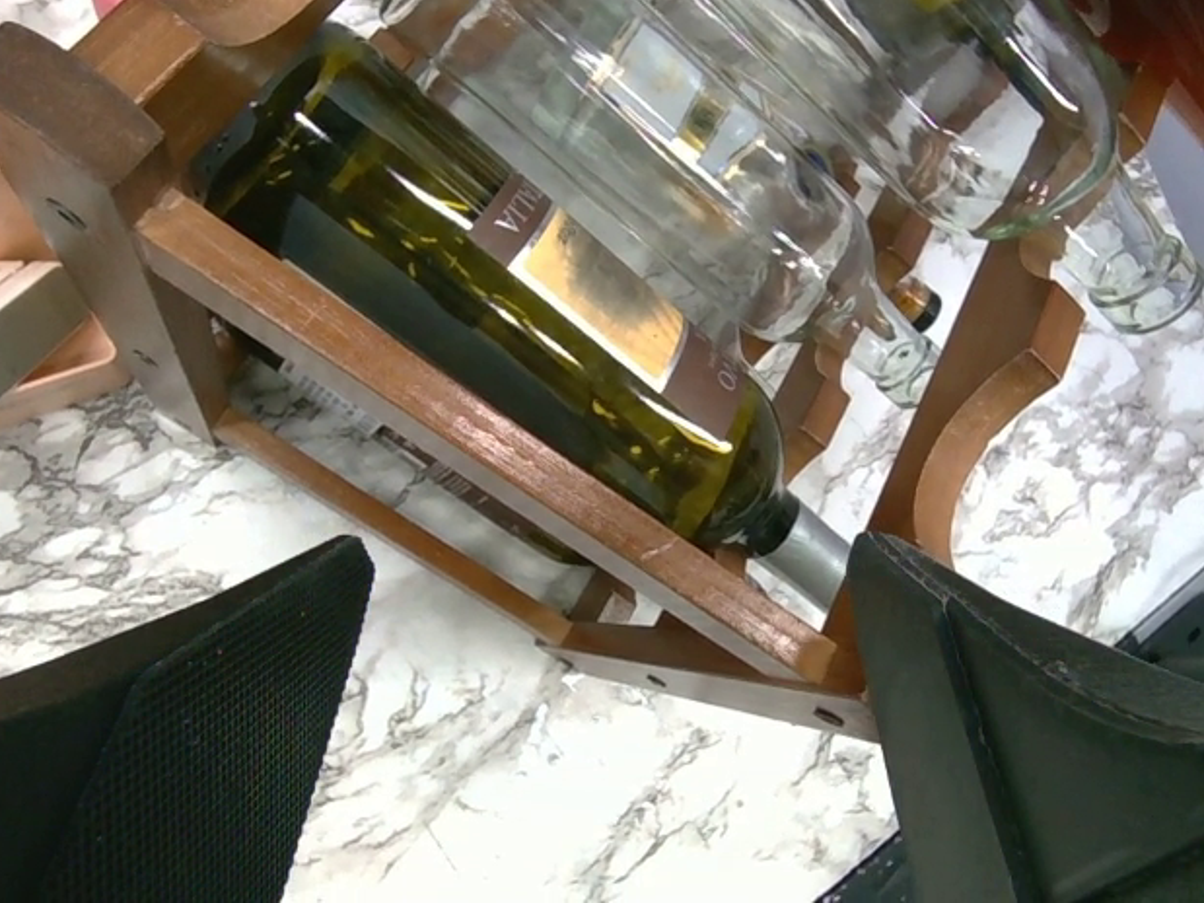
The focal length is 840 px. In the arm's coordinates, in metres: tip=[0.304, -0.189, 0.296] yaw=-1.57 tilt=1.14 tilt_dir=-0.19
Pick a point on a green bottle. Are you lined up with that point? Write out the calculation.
Green bottle: pixel (496, 300)
Spot straight below the gripper: (395, 610)
Offset right in the image ~ -0.002 m
Offset up in the image ~ 0.080 m
Image right, in the arm's axes = (cos(yaw), sin(yaw)) = (cos(-1.57), sin(-1.57)) = (0.001, -1.000)
Image up, in the arm's axes = (-sin(yaw), cos(yaw)) = (1.000, 0.001)
Move = offset right * image right + offset up * image up = -0.002 * (0.001, -1.000) + 0.080 * (1.000, 0.001) = (0.080, 0.002) m
New position = tip + move = (0.304, -0.189) + (0.080, 0.002) = (0.384, -0.187) m
Distance to move = sqrt(0.080**2 + 0.002**2) = 0.080 m
Lined up (within 0.02 m)? 0.080 >= 0.02, so no
